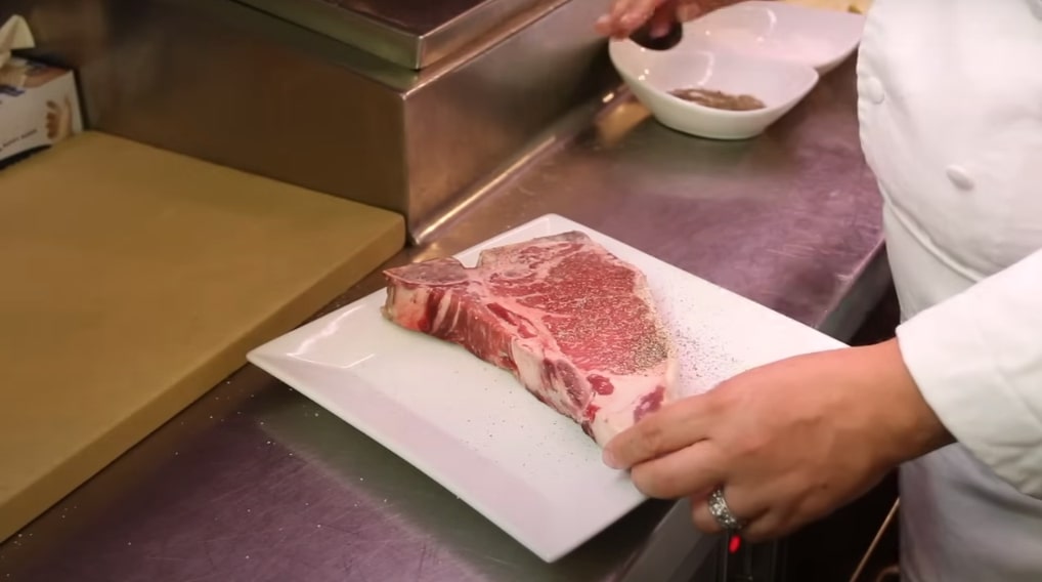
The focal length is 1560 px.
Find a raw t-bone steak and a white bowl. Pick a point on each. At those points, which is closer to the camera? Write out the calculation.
Raw t-bone steak: at (551, 326), depth ≈ 82.7 cm
White bowl: at (714, 77), depth ≈ 116.2 cm
Compare the depths: 82.7 < 116.2
Closer to the camera: raw t-bone steak
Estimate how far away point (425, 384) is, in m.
0.820
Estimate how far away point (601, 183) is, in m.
1.057
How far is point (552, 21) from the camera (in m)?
1.043
